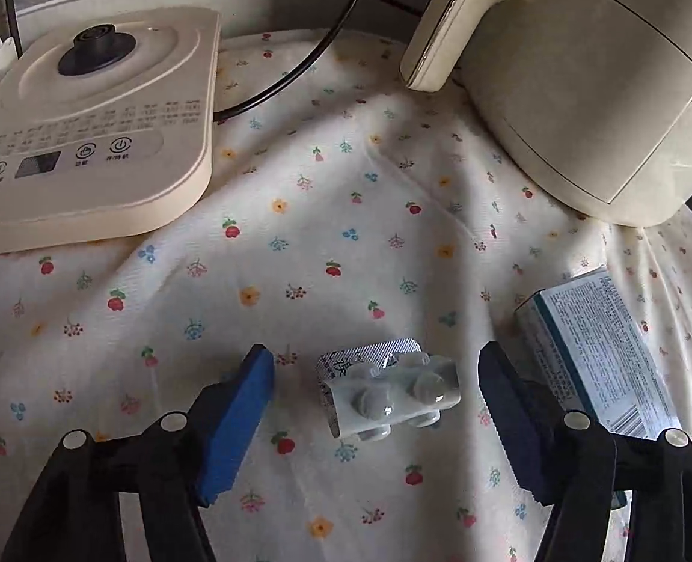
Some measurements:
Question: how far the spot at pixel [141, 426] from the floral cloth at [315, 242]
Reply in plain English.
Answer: Taking depth into account, the spot at pixel [141, 426] and the floral cloth at [315, 242] are 103mm apart.

